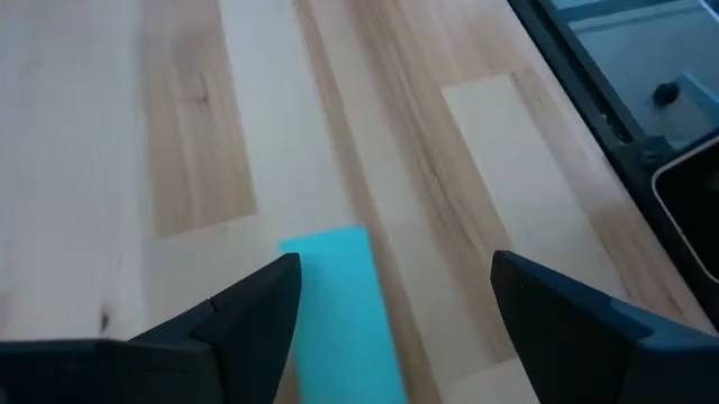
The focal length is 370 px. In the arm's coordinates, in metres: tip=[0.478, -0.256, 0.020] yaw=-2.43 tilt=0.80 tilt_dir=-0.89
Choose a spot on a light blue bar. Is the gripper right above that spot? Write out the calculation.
Light blue bar: pixel (342, 320)
Where the gripper would land: (391, 283)
Gap right in the picture ≈ -0.016 m
Gap up in the picture ≈ -0.014 m
Picture right, in the arm's axes = (cos(yaw), sin(yaw)) = (cos(-2.43), sin(-2.43)) = (-0.757, -0.653)
Picture up, in the arm's axes = (-sin(yaw), cos(yaw)) = (0.653, -0.757)
Move = gap right * picture right + gap up * picture up = -0.016 * (-0.757, -0.653) + (-0.014) * (0.653, -0.757) = (0.003, 0.021) m
Goal = tip + move = (0.478, -0.256) + (0.003, 0.021) = (0.481, -0.235) m
Length of the move = sqrt(0.003^2 + 0.021^2) = 0.021 m
Lined up (within 0.02 m)? 0.021 >= 0.02, so no
